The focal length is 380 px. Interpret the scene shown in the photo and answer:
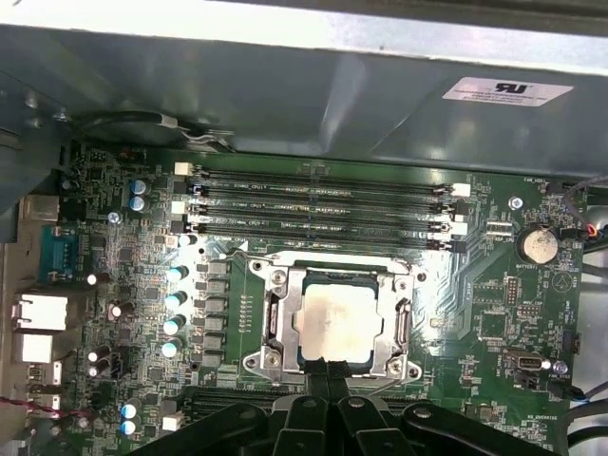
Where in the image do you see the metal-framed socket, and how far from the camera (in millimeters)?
[268,318], 212 millimeters

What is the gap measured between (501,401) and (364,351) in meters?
0.091

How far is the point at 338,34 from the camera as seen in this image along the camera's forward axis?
2.57 inches

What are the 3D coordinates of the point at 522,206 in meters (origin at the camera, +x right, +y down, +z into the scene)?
(0.129, -0.015, 0.220)

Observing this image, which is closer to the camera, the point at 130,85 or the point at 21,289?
the point at 130,85

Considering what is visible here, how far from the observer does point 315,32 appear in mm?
65

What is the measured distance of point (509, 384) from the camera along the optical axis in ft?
0.726

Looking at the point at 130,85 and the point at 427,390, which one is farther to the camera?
the point at 427,390

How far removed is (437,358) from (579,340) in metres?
0.083

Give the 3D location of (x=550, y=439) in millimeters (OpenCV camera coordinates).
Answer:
(148, 124, 223)

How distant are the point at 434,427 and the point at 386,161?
14.8 centimetres

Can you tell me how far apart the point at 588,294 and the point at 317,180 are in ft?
0.619

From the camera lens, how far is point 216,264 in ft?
0.688

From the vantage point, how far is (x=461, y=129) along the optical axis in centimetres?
14.6

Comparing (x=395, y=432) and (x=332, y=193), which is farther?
(x=332, y=193)

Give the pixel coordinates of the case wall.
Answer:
(286,85)

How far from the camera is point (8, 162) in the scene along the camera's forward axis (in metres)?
0.141

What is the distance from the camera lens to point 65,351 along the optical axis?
197 mm

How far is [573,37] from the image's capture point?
66 mm
